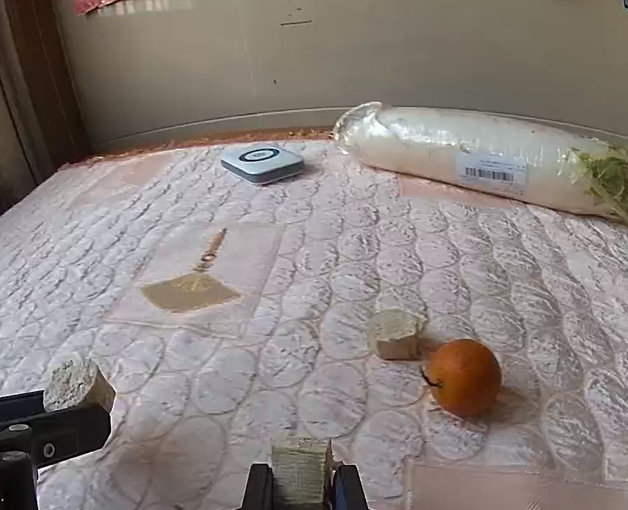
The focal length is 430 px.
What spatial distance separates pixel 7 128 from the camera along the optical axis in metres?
0.65

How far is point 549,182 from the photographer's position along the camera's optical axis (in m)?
0.32

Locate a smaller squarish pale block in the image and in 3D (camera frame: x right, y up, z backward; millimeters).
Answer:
(303, 482), at (-2, -61, -105)

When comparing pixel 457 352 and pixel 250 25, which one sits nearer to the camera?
pixel 457 352

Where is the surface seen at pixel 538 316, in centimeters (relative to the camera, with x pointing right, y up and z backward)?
(13.0, -2.9, -22.7)

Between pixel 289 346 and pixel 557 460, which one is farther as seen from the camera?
pixel 289 346

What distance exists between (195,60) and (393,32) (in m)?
0.34

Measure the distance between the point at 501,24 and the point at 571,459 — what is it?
67.9 centimetres

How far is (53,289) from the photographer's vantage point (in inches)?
12.18

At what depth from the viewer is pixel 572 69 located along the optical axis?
1.959 ft

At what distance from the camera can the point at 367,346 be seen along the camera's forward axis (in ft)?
0.72

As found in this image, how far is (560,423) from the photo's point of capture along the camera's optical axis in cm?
16.3

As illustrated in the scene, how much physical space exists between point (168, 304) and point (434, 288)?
168mm

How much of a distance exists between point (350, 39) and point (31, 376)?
66.2 centimetres

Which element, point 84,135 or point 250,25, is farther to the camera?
point 84,135

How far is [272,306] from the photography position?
0.26 metres

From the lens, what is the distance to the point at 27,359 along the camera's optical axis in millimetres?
239

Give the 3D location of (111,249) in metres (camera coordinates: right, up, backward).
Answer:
(-0.175, 0.012, -0.353)
